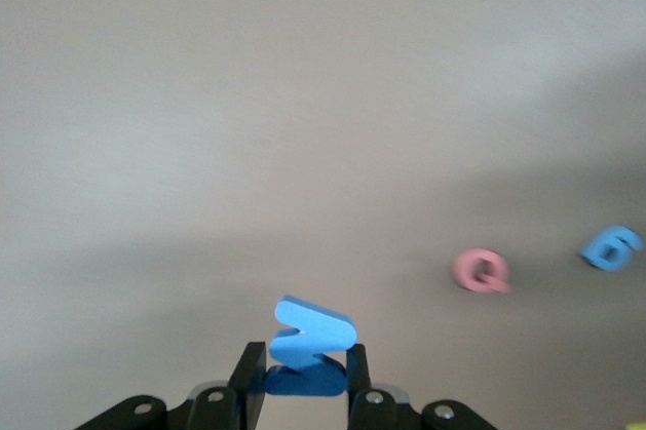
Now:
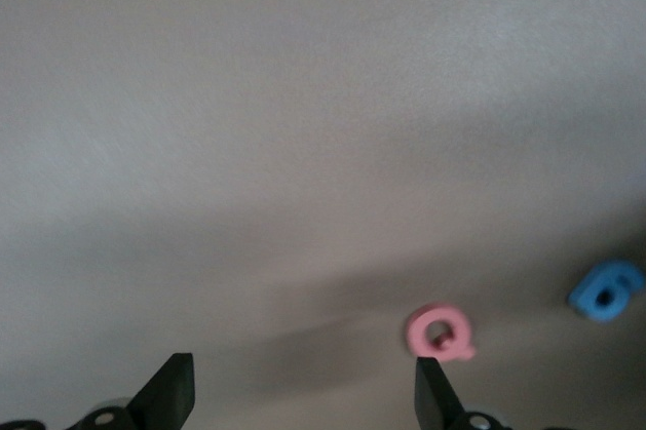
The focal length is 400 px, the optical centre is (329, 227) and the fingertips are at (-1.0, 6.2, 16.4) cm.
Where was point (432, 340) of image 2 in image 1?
[476, 276]
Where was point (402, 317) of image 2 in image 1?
[452, 256]
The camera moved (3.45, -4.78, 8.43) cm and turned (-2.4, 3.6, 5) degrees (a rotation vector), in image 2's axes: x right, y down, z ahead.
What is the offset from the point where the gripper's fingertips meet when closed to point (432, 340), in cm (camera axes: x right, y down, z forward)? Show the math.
Match in image 1: (476, 276)
Lens distortion: small
Without the rotation = (476, 276) rotated by (2.4, -3.6, -5) degrees = (451, 247)
Disparity in y = 247 − 340 = -93 px
Pixels from centre = 247 − 227 = 20 px
Depth = (focal length × move down − pixels from centre × move ahead) ÷ disparity = (400 × (-4.78) − 20 × 8.43) ÷ (-93) = (-1912 − 168.6) ÷ (-93) = -2080.6 ÷ (-93) = 22.4 cm
Right of the camera = (x − centre x) × depth ÷ focal length = (432 − 329) × 22.4 ÷ 400 = 5.8 cm
Down from the camera = (y − centre y) × depth ÷ focal length = (340 − 227) × 22.4 ÷ 400 = 6.3 cm
From the fingertips = (right, down, depth) − fingertips = (5.8, 6.3, 22.4) − (-1.0, 6.2, 16.4) = (6.8, 0.1, 6.0) cm
Between the fingers? no
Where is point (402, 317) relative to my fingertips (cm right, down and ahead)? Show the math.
Match in image 1: (452, 256)
Lens distortion: small
Without the rotation = (452, 256) rotated by (2.4, -3.6, -5) degrees = (426, 229)
Disparity in y = 229 − 317 = -88 px
Pixels from centre = 229 − 227 = 2 px
Depth = (focal length × move down − pixels from centre × move ahead) ÷ disparity = (400 × (-4.78) − 2 × 8.43) ÷ (-88) = (-1912 − 16.86) ÷ (-88) = -1928.86 ÷ (-88) = 21.9 cm
Right of the camera = (x − centre x) × depth ÷ focal length = (402 − 329) × 21.9 ÷ 400 = 4.0 cm
Down from the camera = (y − centre y) × depth ÷ focal length = (317 − 227) × 21.9 ÷ 400 = 4.9 cm
From the fingertips = (right, down, depth) − fingertips = (4.0, 4.9, 21.9) − (-1.0, 6.2, 16.4) = (5.0, -1.3, 5.5) cm
Between the fingers? no
